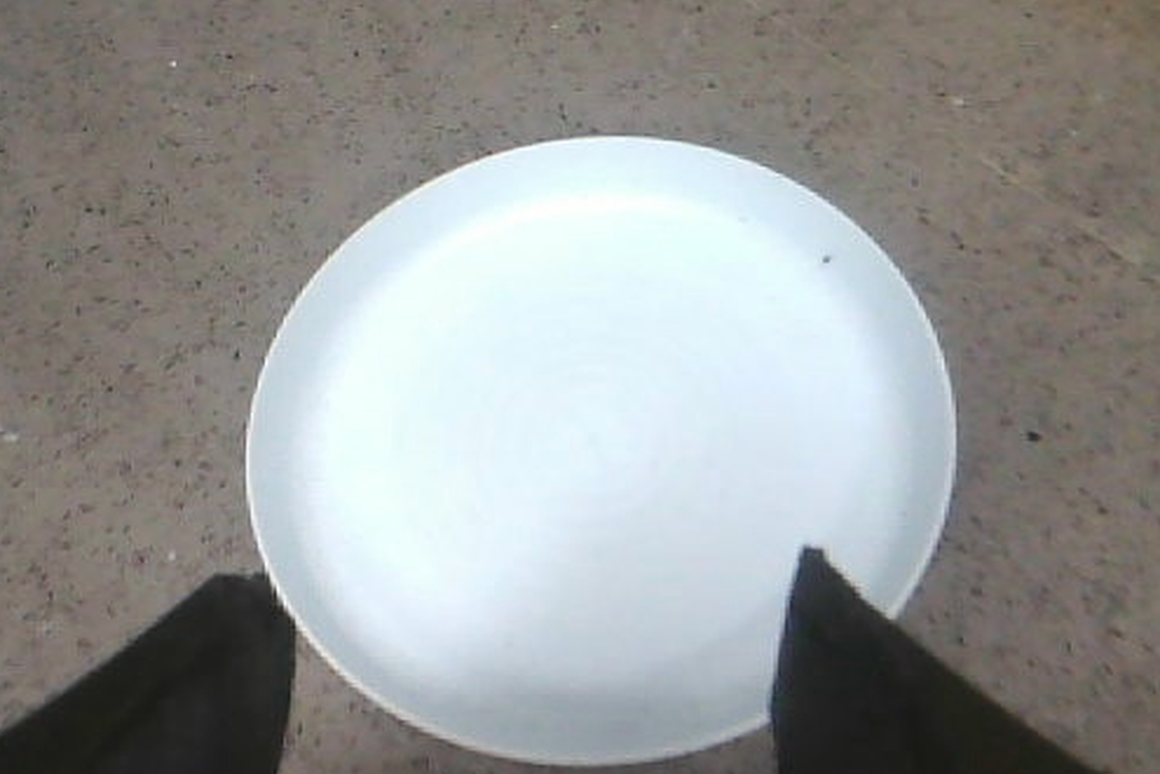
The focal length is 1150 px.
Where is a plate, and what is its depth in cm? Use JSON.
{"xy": [565, 404], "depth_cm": 32.2}
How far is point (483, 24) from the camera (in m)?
0.403
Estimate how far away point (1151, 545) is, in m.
0.288
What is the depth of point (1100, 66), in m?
0.361
